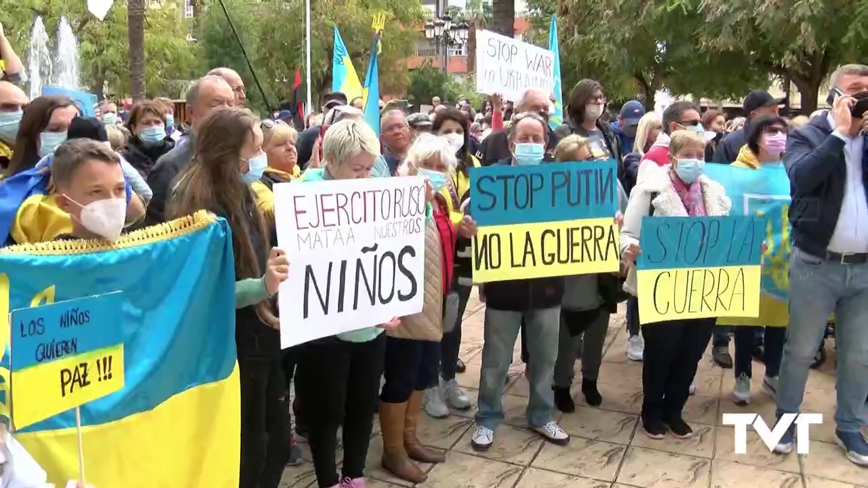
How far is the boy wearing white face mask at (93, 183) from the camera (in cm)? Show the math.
Endpoints: (88, 138), (88, 239)
Real size ≈ 33.6 cm
Size in pixels = 239 − 138 = 101 px
Focal length ≈ 760 px
Depth = focal length × real size ÷ size in pixels = 760 × 33.6 ÷ 101 = 252.8 cm
